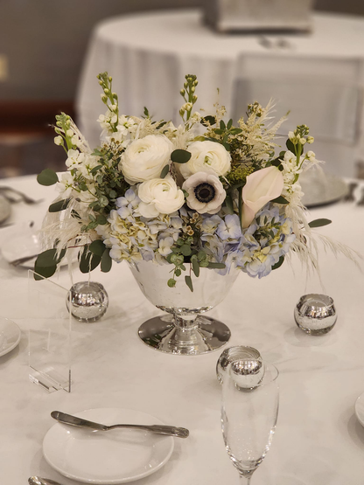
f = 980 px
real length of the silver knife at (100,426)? Around 0.18 metres.
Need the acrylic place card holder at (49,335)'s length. Around 0.16 metres.
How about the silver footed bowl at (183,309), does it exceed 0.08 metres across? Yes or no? Yes.
